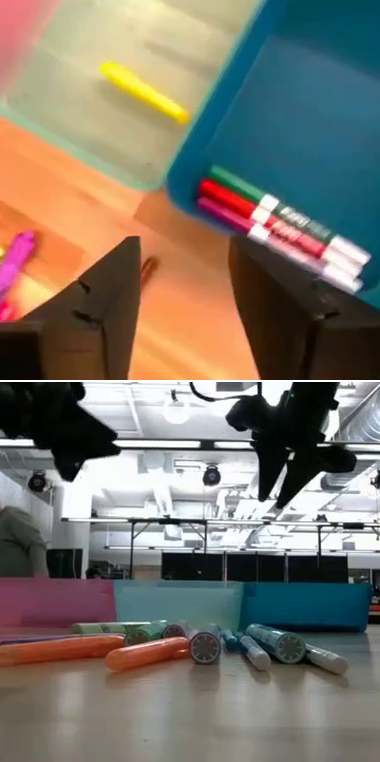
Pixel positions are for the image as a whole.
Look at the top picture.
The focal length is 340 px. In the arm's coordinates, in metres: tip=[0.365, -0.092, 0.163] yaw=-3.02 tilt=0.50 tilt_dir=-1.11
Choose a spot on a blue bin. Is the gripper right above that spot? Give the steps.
Blue bin: at (276, 228)
Where the gripper would land: (208, 233)
Offset right in the picture ≈ 0.051 m
Offset up in the picture ≈ 0.004 m
Picture right, in the arm's axes = (cos(yaw), sin(yaw)) = (cos(-3.02), sin(-3.02)) = (-0.993, -0.121)
Picture up, in the arm's axes = (-sin(yaw), cos(yaw)) = (0.121, -0.993)
Move = offset right × picture right + offset up × picture up = 0.051 × (-0.993, -0.121) + 0.004 × (0.121, -0.993) = (-0.050, -0.010) m
New position = tip + move = (0.365, -0.092) + (-0.050, -0.010) = (0.315, -0.102) m
Distance to move = √((-0.050)² + (-0.010)²) = 0.051 m
Lined up (within 0.02 m)? 0.051 ≥ 0.02, so no
